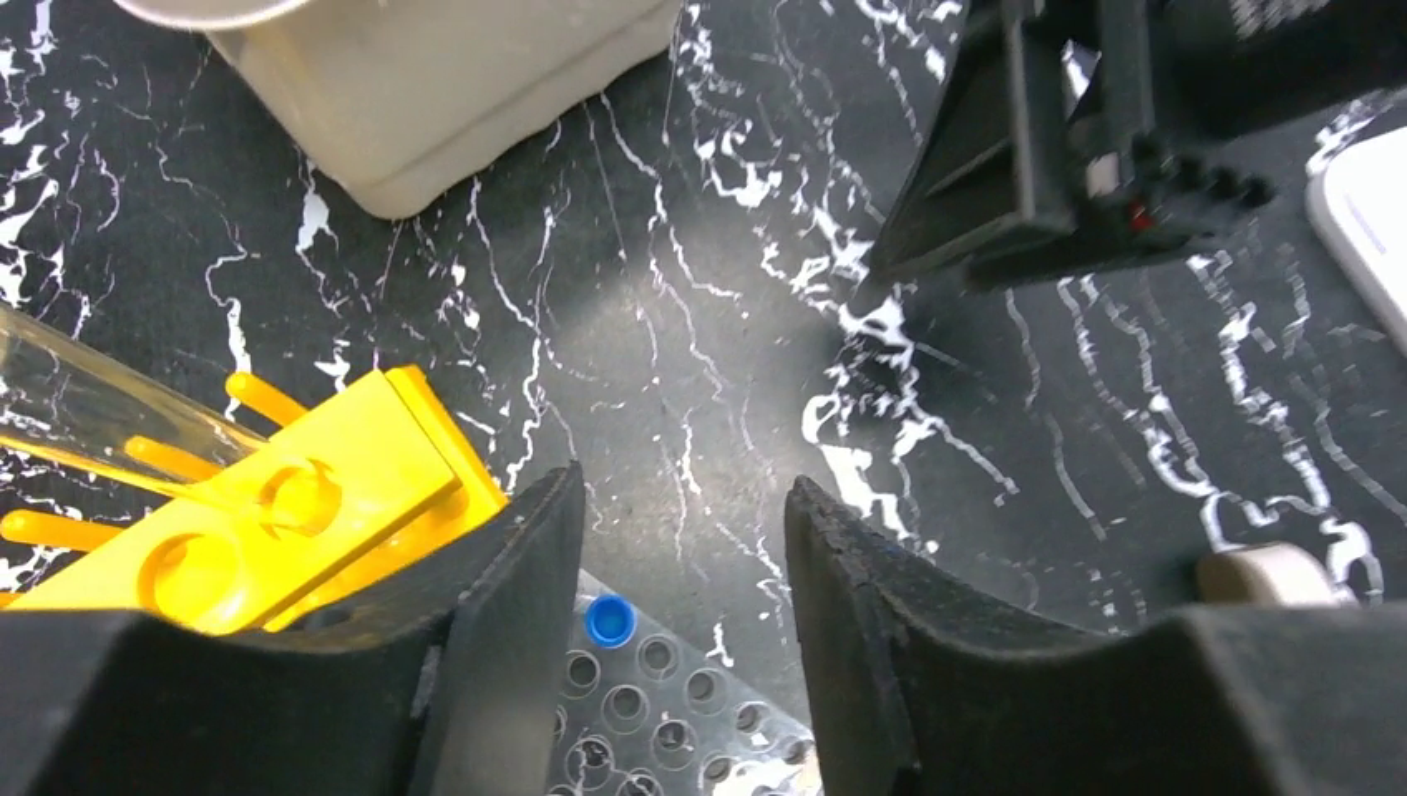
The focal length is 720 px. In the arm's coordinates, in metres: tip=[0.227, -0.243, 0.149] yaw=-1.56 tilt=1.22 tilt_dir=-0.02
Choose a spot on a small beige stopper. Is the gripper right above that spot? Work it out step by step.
Small beige stopper: pixel (1270, 576)
Where the gripper would land: (654, 566)
Error right in the image ≈ 0.221 m
Error up in the image ≈ -0.006 m
Image right, in the arm's axes = (cos(yaw), sin(yaw)) = (cos(-1.56), sin(-1.56)) = (0.011, -1.000)
Image up, in the arm's axes = (-sin(yaw), cos(yaw)) = (1.000, 0.011)
Move = error right × image right + error up × image up = 0.221 × (0.011, -1.000) + (-0.006) × (1.000, 0.011) = (-0.004, -0.221) m
Goal = tip + move = (0.227, -0.243) + (-0.004, -0.221) = (0.223, -0.464) m
Length of the move = √((-0.004)² + (-0.221)²) = 0.221 m
Lined up (within 0.02 m)? 0.221 ≥ 0.02, so no
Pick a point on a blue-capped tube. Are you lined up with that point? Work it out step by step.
Blue-capped tube: pixel (613, 622)
Where the gripper would land: (654, 566)
Error right in the image ≈ -0.014 m
Error up in the image ≈ -0.021 m
Image right, in the arm's axes = (cos(yaw), sin(yaw)) = (cos(-1.56), sin(-1.56)) = (0.011, -1.000)
Image up, in the arm's axes = (-sin(yaw), cos(yaw)) = (1.000, 0.011)
Move = error right × image right + error up × image up = -0.014 × (0.011, -1.000) + (-0.021) × (1.000, 0.011) = (-0.021, 0.014) m
Goal = tip + move = (0.227, -0.243) + (-0.021, 0.014) = (0.206, -0.229) m
Length of the move = √((-0.021)² + 0.014²) = 0.025 m
Lined up (within 0.02 m)? 0.025 ≥ 0.02, so no
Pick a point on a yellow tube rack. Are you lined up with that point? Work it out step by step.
Yellow tube rack: pixel (282, 513)
Where the gripper would land: (654, 566)
Error right in the image ≈ -0.097 m
Error up in the image ≈ 0.000 m
Image right, in the arm's axes = (cos(yaw), sin(yaw)) = (cos(-1.56), sin(-1.56)) = (0.011, -1.000)
Image up, in the arm's axes = (-sin(yaw), cos(yaw)) = (1.000, 0.011)
Move = error right × image right + error up × image up = -0.097 × (0.011, -1.000) + 0.000 × (1.000, 0.011) = (-0.001, 0.097) m
Goal = tip + move = (0.227, -0.243) + (-0.001, 0.097) = (0.226, -0.146) m
Length of the move = √((-0.001)² + 0.097²) = 0.097 m
Lined up (within 0.02 m)? 0.097 ≥ 0.02, so no
